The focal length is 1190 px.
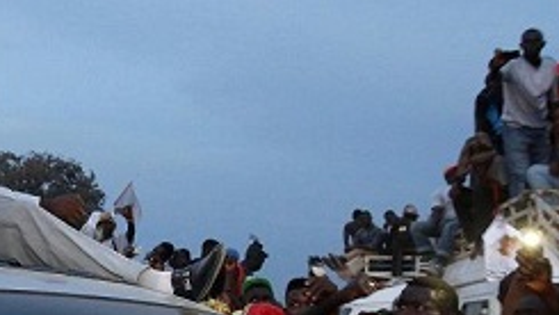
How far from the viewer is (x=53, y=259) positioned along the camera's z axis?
3551 mm

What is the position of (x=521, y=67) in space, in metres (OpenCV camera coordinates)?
(1.97, -0.74, 10.09)

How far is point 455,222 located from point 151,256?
421cm

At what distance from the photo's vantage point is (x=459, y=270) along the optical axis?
9496mm

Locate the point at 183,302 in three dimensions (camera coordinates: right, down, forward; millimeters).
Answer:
(-209, 316, 2595)

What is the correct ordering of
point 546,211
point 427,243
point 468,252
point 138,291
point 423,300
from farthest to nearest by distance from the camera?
point 427,243 > point 468,252 > point 546,211 > point 423,300 > point 138,291

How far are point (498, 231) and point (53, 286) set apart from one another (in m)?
5.82

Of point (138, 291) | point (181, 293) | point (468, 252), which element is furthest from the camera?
point (468, 252)

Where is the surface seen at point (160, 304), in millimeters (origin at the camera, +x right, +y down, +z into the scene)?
(-249, 310, 2497)

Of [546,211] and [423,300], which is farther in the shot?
[546,211]

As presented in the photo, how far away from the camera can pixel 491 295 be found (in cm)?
812

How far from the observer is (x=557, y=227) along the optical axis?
7.85 m

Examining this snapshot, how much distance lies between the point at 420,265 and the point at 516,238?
13.2 feet

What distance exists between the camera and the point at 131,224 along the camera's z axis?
11.8m

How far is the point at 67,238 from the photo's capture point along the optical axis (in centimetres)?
351

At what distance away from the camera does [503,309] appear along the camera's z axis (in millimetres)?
6617

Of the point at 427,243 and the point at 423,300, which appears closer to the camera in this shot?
the point at 423,300

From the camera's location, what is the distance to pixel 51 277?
252 cm

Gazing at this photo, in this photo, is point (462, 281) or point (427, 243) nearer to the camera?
point (462, 281)

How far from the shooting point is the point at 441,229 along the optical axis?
1198 cm

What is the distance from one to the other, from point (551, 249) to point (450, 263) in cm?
285

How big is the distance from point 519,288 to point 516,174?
13.6 ft

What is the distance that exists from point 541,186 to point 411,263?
14.7 feet
